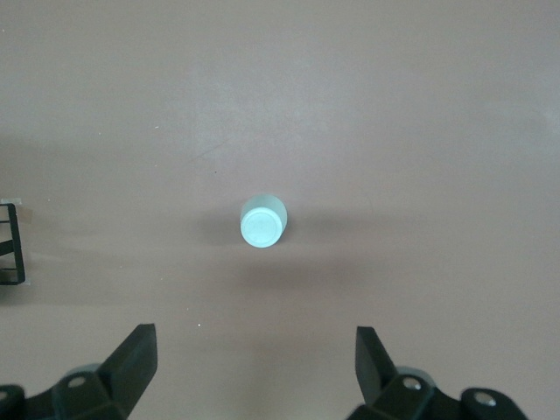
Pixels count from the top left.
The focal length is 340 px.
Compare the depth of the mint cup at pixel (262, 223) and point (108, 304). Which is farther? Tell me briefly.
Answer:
Point (108, 304), by depth.
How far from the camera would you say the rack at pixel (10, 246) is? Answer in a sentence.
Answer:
I'd estimate 52.6 centimeters.
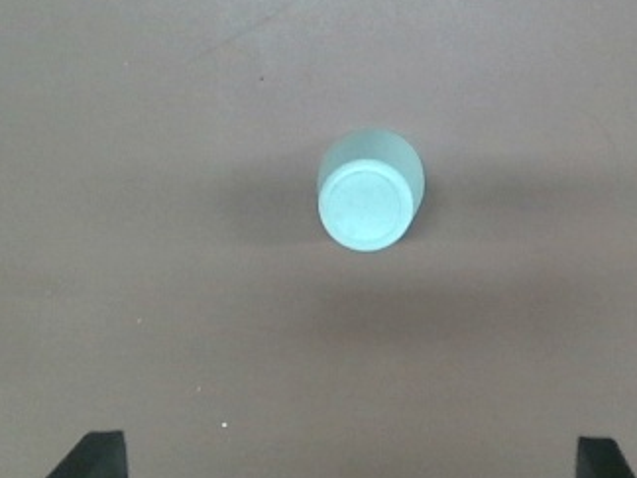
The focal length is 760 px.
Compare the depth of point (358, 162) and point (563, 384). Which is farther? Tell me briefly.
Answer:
Point (563, 384), by depth.
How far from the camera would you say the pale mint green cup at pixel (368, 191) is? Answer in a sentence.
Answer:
I'd estimate 44.8 centimeters.
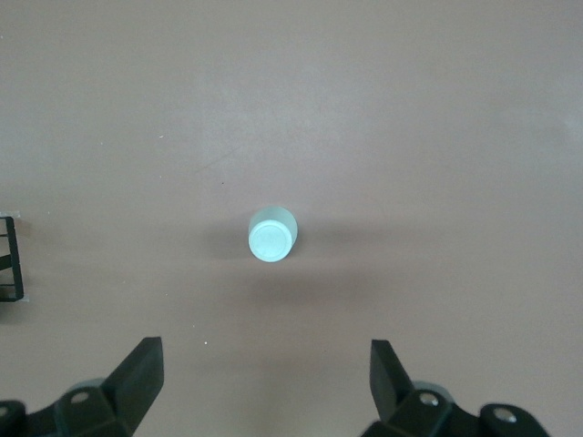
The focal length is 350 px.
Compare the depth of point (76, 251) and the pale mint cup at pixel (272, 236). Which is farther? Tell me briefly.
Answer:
Point (76, 251), by depth.
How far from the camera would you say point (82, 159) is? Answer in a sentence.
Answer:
I'd estimate 52.1 centimeters.
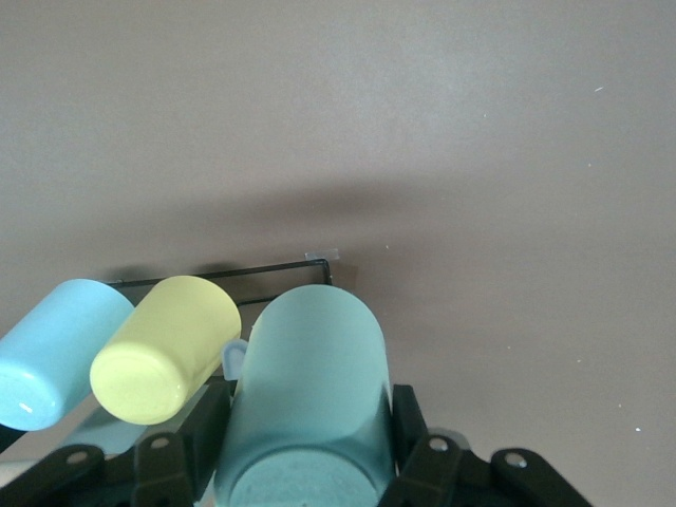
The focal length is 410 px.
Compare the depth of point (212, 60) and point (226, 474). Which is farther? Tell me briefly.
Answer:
Point (212, 60), by depth.
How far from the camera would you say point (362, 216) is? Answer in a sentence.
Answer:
I'd estimate 36.0 centimeters.
